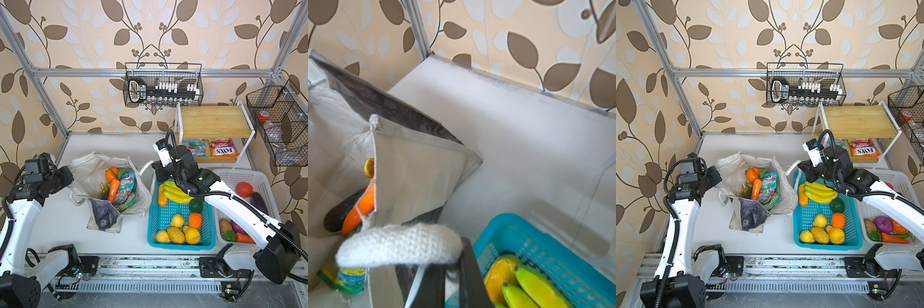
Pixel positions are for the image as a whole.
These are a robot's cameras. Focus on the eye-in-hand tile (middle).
From one end to the other, the thick white handle at column 399, row 245 is roughly six centimetres.
